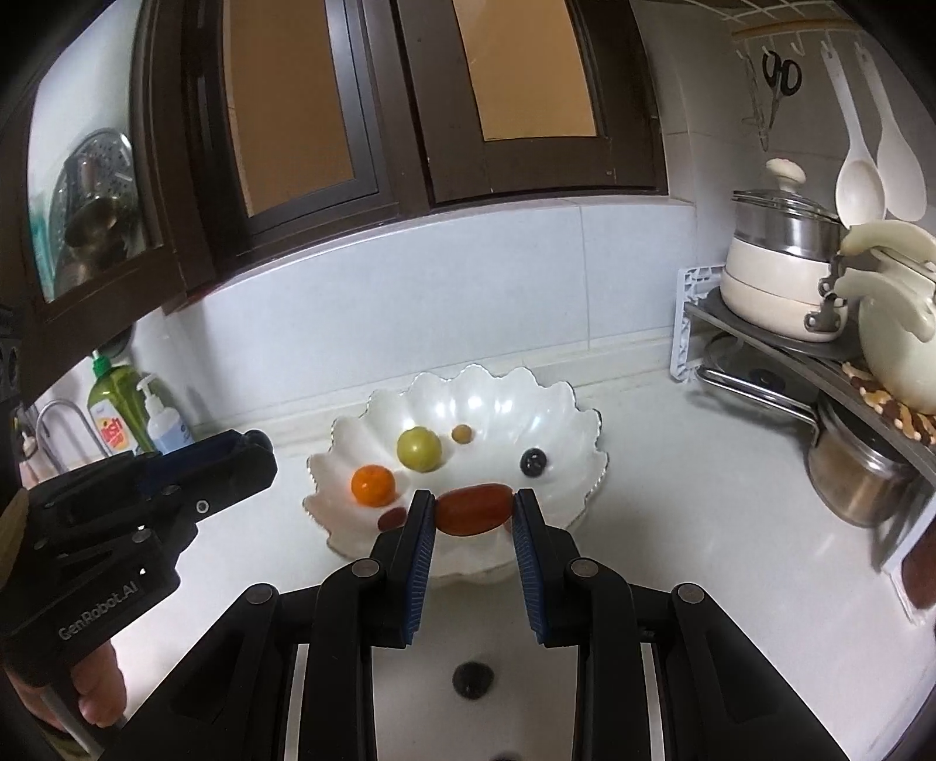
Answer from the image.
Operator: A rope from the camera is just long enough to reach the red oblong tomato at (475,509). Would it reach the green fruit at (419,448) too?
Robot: no
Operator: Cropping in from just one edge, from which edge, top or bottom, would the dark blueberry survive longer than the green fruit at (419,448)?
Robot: top
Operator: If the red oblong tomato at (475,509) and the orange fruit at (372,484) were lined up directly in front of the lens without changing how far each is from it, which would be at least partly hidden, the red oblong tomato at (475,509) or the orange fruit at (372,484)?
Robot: the orange fruit
